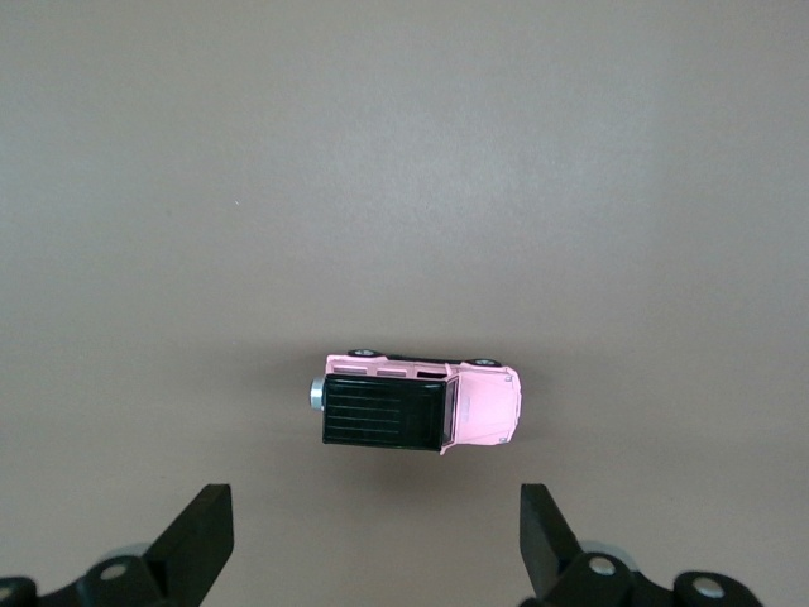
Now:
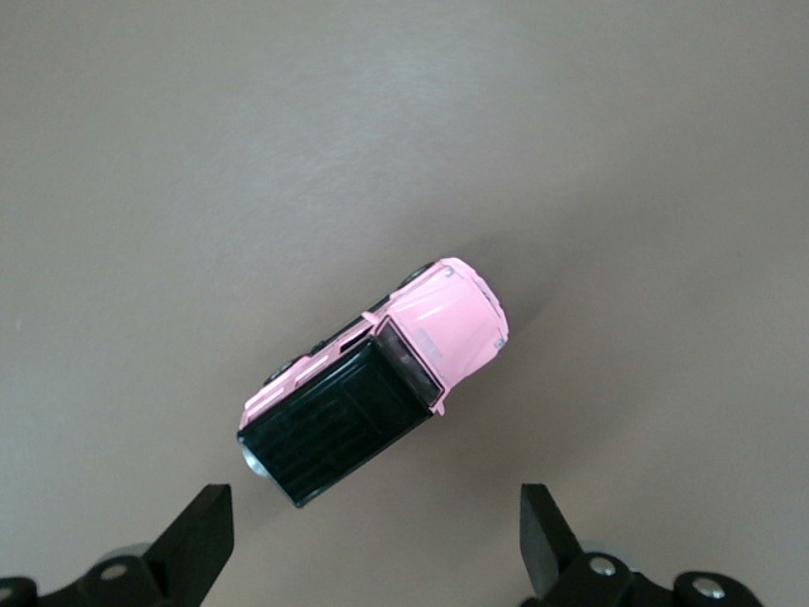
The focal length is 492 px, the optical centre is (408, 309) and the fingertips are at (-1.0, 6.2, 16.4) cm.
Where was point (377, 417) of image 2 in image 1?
[411, 429]
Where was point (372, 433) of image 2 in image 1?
[401, 434]
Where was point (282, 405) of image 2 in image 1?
[364, 379]
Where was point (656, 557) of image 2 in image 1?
out of view
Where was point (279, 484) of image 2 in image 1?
[325, 422]
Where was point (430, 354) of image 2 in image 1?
[462, 415]
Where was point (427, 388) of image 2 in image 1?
[446, 433]
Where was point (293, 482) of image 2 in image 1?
[334, 427]
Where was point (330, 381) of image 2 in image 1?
[403, 388]
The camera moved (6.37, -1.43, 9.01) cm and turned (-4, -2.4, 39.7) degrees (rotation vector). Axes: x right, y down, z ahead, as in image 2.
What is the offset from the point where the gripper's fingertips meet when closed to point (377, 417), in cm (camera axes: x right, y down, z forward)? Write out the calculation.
Same point in image 1: (411, 429)
Lens distortion: small
Corrected for the turn = (411, 429) rotated by (4, 2.4, -39.7) degrees = (494, 360)
Disparity in x = 494 - 377 = 117 px
Pixels from centre = 494 - 408 = 86 px
Depth = (focal length * move right - pixels from centre * move ahead) / disparity = (492 * 6.37 - 86 * 9.01) / 117 = (3134.04 - 774.86) / 117 = 2359.18 / 117 = 20.2 cm
Right of the camera = (x - centre x) * depth / focal length = (377 - 408) * 20.2 / 492 = -1.3 cm
Down from the camera = (y - centre y) * depth / focal length = (417 - 309) * 20.2 / 492 = 4.4 cm
Offset = (right, down, depth) - fingertips = (-1.3, 4.4, 20.2) - (-1.0, 6.2, 16.4) = (-0.3, -1.8, 3.8) cm
If I closed now, would that point be between the fingertips? no
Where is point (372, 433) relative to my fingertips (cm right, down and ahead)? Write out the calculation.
Same point in image 1: (401, 434)
Lens distortion: small
Corrected for the turn = (401, 434) rotated by (4, 2.4, -39.7) degrees = (489, 370)
Disparity in x = 489 - 372 = 117 px
Pixels from centre = 489 - 408 = 81 px
Depth = (focal length * move right - pixels from centre * move ahead) / disparity = (492 * 6.37 - 81 * 9.01) / 117 = (3134.04 - 729.81) / 117 = 2404.23 / 117 = 20.5 cm
Right of the camera = (x - centre x) * depth / focal length = (372 - 408) * 20.5 / 492 = -1.5 cm
Down from the camera = (y - centre y) * depth / focal length = (433 - 309) * 20.5 / 492 = 5.2 cm
Offset = (right, down, depth) - fingertips = (-1.5, 5.2, 20.5) - (-1.0, 6.2, 16.4) = (-0.5, -1.0, 4.1) cm
If I closed now, would that point be between the fingertips? no
